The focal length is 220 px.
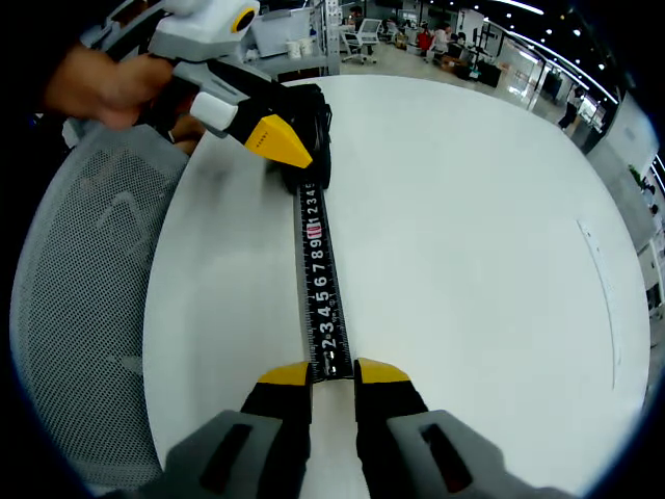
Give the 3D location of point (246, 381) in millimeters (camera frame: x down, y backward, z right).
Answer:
(85, -125, -62)

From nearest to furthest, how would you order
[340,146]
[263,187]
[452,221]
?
[452,221] → [263,187] → [340,146]

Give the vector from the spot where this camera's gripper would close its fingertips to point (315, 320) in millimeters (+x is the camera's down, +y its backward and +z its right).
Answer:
(-24, -3, -17)

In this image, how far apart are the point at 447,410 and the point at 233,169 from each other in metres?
0.306

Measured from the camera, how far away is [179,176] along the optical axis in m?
0.240

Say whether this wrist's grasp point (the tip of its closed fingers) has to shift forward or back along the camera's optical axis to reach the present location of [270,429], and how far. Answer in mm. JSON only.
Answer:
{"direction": "back", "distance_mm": 75}

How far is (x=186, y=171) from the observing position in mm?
232

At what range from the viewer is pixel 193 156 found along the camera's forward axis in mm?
247

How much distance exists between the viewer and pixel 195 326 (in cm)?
14.2

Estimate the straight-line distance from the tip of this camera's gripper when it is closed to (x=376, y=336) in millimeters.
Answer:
28

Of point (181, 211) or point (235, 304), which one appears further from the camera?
point (181, 211)

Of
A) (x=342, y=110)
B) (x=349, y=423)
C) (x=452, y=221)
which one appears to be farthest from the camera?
(x=342, y=110)

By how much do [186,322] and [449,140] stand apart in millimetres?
363

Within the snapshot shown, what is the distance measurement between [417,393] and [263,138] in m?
0.171

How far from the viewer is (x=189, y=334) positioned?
13.9 cm

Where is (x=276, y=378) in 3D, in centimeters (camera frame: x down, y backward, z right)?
(5.4, -8.5, -2.6)

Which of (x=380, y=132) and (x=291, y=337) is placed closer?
(x=291, y=337)

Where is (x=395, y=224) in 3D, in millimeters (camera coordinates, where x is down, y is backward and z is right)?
(-28, -179, 49)

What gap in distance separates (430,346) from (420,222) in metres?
0.103

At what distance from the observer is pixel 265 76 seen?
0.528 ft

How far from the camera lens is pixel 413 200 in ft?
0.627

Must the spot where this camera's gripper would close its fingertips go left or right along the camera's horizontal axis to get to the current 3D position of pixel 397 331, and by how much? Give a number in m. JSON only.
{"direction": "right", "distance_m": 0.037}

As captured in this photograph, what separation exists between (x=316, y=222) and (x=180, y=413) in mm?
195

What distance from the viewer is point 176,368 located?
12.5 centimetres

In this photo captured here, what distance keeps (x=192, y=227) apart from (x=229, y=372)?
0.144 m

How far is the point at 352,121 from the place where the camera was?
0.848 ft
